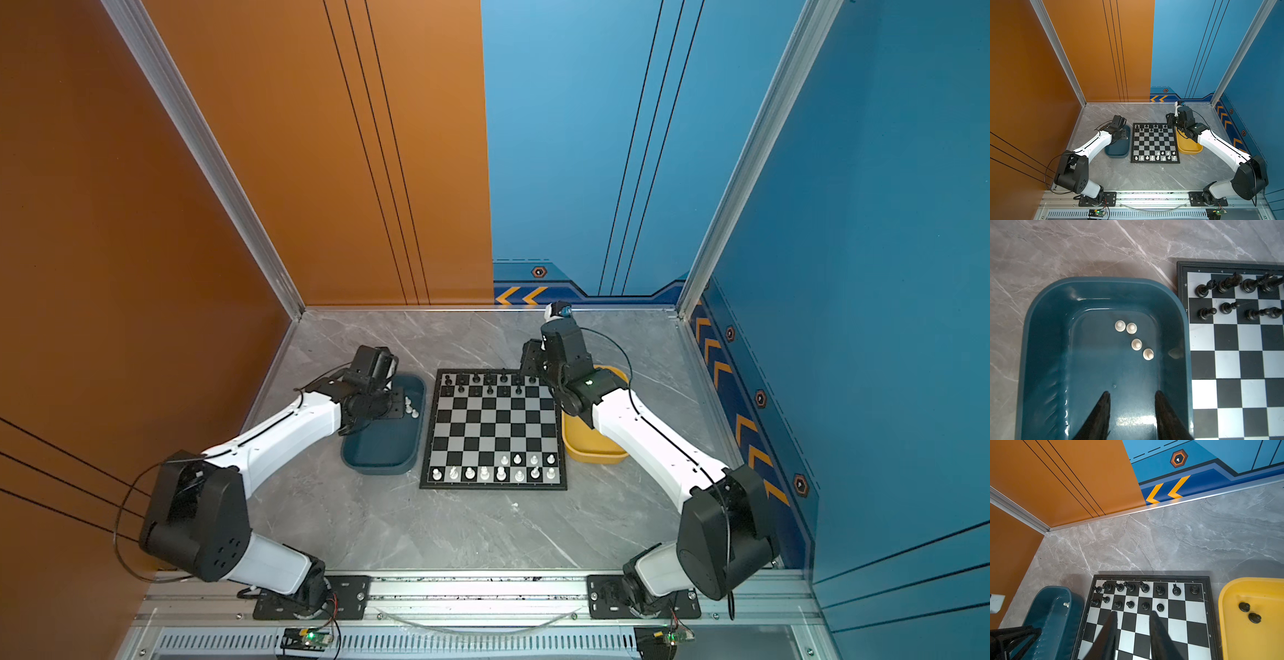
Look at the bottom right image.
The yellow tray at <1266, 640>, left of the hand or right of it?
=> Right, judging by the image.
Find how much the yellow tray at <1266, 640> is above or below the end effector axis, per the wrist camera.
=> Just 134 mm down.
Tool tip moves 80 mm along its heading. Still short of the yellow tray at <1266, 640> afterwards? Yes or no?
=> no
